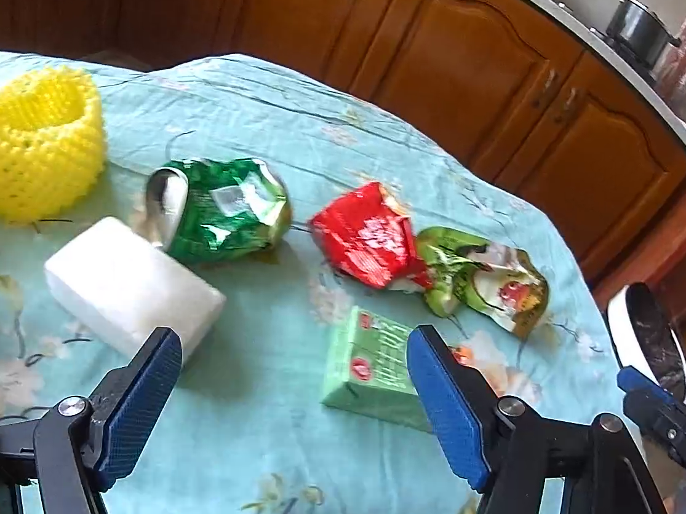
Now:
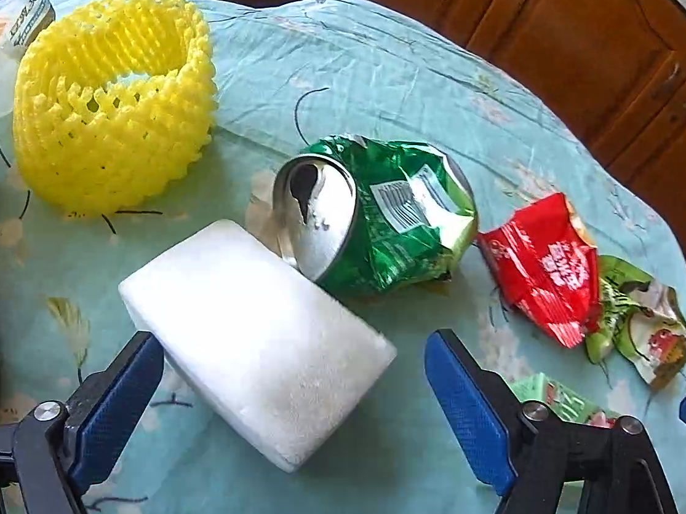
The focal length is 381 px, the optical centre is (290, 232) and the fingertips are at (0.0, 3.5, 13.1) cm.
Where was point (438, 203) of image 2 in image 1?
[260, 197]
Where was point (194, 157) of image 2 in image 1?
[92, 180]
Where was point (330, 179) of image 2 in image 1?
[172, 183]
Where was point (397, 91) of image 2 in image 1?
[250, 128]
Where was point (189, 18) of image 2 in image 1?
[87, 85]
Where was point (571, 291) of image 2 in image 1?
[387, 251]
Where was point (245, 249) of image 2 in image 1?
[124, 236]
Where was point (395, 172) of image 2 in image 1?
[230, 180]
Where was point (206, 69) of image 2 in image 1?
[98, 119]
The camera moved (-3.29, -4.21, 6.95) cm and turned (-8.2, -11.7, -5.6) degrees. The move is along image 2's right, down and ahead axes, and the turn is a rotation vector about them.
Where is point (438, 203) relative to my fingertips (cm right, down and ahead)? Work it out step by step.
Match in image 1: (260, 197)
Lens distortion: too large to triangulate
Depth ≈ 16.0 cm
Right of the camera ≈ 6.6 cm
Down from the camera ≈ -1.3 cm
Offset = (right, down, depth) − fingertips = (6.6, -1.3, 16.0) − (0.0, 3.5, 13.1) = (6.6, -4.8, 2.9) cm
Between the fingers? no
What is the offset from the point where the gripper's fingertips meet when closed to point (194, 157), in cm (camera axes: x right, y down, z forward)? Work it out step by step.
Match in image 1: (92, 180)
Lens distortion: too large to triangulate
Depth ≈ 16.4 cm
Right of the camera ≈ -4.3 cm
Down from the camera ≈ -3.3 cm
Offset = (right, down, depth) − fingertips = (-4.3, -3.3, 16.4) − (0.0, 3.5, 13.1) = (-4.3, -6.8, 3.3) cm
Between the fingers? no
